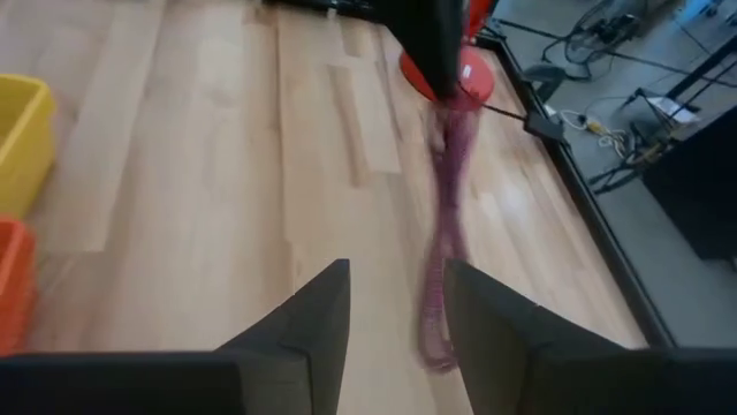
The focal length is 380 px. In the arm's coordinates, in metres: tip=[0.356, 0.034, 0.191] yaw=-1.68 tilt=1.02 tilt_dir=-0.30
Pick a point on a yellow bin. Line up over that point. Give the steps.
Yellow bin: at (27, 102)
Spot straight below the gripper: (295, 398)
Error right in the picture ≈ -0.224 m
Error up in the picture ≈ 0.170 m
Picture right, in the arm's axes = (cos(yaw), sin(yaw)) = (cos(-1.68), sin(-1.68)) = (-0.109, -0.994)
Picture up, in the arm's axes = (-sin(yaw), cos(yaw)) = (0.994, -0.109)
Move = error right × picture right + error up × picture up = -0.224 × (-0.109, -0.994) + 0.170 × (0.994, -0.109) = (0.193, 0.204) m
Target = tip + move = (0.356, 0.034) + (0.193, 0.204) = (0.549, 0.238) m
Length of the move = √(0.193² + 0.204²) = 0.281 m
Lined up before moving (within 0.02 m)? 0.281 ≥ 0.02, so no
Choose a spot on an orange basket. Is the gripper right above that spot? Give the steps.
Orange basket: at (16, 238)
Spot straight below the gripper: (295, 398)
Error right in the picture ≈ -0.173 m
Error up in the picture ≈ 0.058 m
Picture right, in the arm's axes = (cos(yaw), sin(yaw)) = (cos(-1.68), sin(-1.68)) = (-0.109, -0.994)
Picture up, in the arm's axes = (-sin(yaw), cos(yaw)) = (0.994, -0.109)
Move = error right × picture right + error up × picture up = -0.173 × (-0.109, -0.994) + 0.058 × (0.994, -0.109) = (0.077, 0.166) m
Target = tip + move = (0.356, 0.034) + (0.077, 0.166) = (0.433, 0.200) m
Length of the move = √(0.077² + 0.166²) = 0.183 m
Lined up (within 0.02 m)? 0.183 ≥ 0.02, so no
